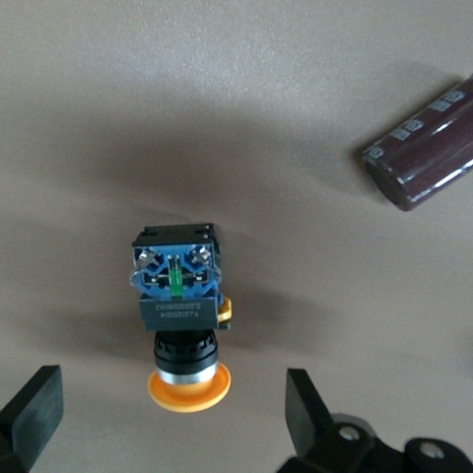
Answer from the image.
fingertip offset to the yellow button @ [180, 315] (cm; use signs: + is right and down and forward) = [0.2, -2.8, -0.3]
